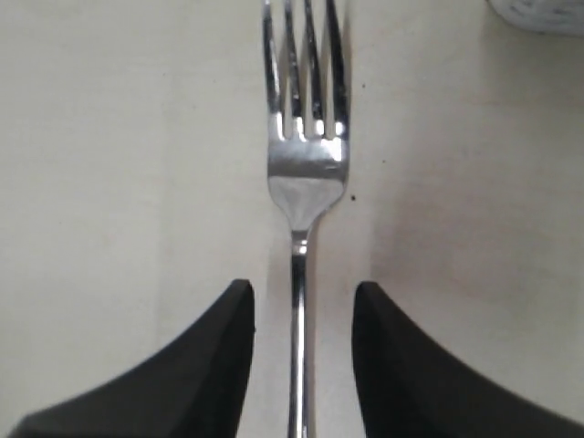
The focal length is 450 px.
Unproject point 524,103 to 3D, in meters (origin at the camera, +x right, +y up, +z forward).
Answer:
(0.064, 0.027, 0.124)

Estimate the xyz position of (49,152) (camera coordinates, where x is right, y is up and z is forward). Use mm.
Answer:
(-84, 17, 159)

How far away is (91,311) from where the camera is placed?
16.1cm

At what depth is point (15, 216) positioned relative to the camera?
0.16 meters

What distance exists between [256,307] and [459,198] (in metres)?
0.07

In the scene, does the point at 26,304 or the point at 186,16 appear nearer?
the point at 186,16

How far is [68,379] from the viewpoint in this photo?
0.17m

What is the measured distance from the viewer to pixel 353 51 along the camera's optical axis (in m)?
0.13

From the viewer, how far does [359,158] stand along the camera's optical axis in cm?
13.5

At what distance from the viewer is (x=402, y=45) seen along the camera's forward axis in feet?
0.42

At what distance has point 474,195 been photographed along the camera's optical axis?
0.13 meters

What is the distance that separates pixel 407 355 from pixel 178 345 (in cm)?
4.1

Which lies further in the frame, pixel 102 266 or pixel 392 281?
pixel 102 266

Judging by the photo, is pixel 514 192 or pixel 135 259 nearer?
pixel 514 192

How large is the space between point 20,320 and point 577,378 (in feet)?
0.60

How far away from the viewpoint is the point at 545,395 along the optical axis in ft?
0.42

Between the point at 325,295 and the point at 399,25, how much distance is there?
0.273ft

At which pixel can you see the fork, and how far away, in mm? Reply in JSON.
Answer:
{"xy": [307, 173], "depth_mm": 139}
